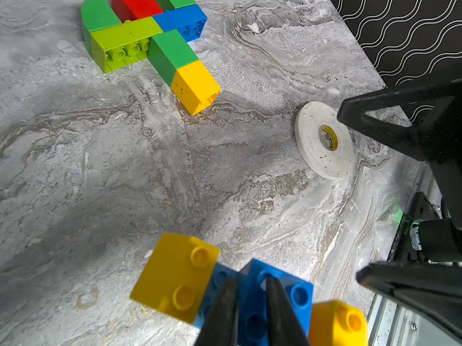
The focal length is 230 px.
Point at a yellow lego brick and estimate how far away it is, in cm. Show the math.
Position in the image: (169, 288)
Endpoints: (147, 261), (206, 287)
Size in the image = √((206 - 147)² + (287 - 261)²) = 64 px
Real size ≈ 2.9 cm
Depth = focal length × real size / size in the image = 230 × 2.9 / 64 = 10.4 cm
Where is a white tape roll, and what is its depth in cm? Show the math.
Position in the image: (331, 162)
Endpoints: (312, 101), (335, 178)
Size in the image = √((335 - 312)² + (178 - 101)²) = 80 px
Real size ≈ 11.9 cm
Depth = focal length × real size / size in the image = 230 × 11.9 / 80 = 34.2 cm
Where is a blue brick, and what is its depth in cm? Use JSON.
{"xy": [185, 19], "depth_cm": 25.7}
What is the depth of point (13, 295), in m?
0.151
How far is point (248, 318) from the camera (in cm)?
8.8
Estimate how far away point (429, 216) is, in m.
0.442
